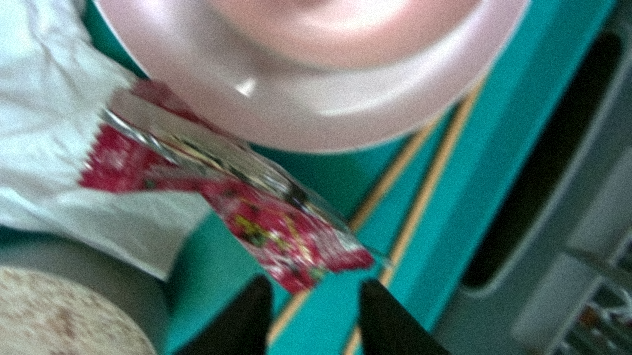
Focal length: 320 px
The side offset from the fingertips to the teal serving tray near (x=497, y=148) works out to 10.1cm right.
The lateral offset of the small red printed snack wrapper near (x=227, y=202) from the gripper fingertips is 4.0cm left.
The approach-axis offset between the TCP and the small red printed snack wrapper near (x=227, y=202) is 5.6cm.
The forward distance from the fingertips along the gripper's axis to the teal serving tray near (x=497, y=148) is 9.7cm.
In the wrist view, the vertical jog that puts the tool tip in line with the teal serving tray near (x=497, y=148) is 0.9cm up.
